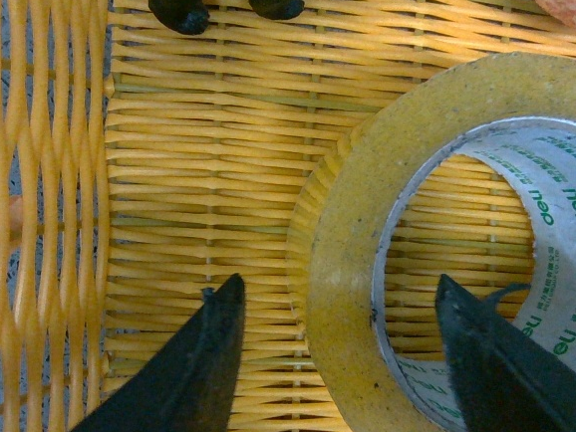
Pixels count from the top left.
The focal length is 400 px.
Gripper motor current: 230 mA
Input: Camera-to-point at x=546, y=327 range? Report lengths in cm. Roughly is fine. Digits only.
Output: 13
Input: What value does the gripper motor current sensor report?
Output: The gripper motor current sensor reports 230 mA.
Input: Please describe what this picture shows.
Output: The picture shows a yellowish roll of tape lying on a yellow woven surface, with the blurred dark tips of a gripper in the foreground and parts of other objects at the top edge.
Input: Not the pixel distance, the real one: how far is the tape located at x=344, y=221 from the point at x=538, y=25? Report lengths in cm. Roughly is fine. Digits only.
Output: 12
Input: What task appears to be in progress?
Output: The gripper appears to be reaching to pick up a roll of tape.
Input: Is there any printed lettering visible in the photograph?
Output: Yes, there is.
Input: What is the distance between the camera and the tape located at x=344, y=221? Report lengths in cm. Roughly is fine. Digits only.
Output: 9
